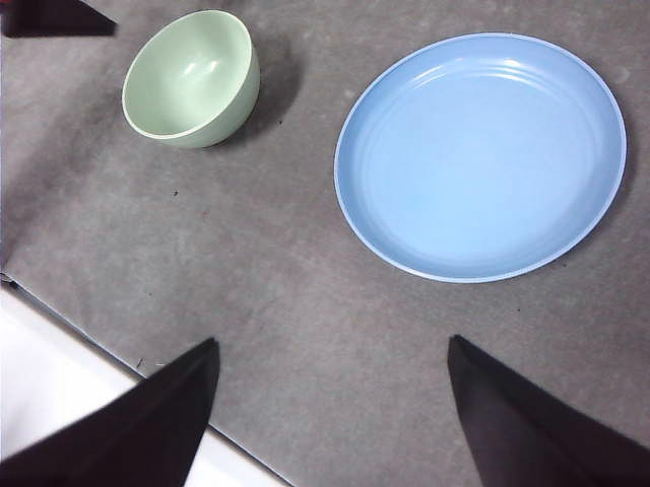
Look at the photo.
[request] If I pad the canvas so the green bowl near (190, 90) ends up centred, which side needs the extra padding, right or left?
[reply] left
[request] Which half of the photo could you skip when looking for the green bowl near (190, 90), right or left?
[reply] right
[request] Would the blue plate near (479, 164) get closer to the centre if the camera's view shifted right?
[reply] yes
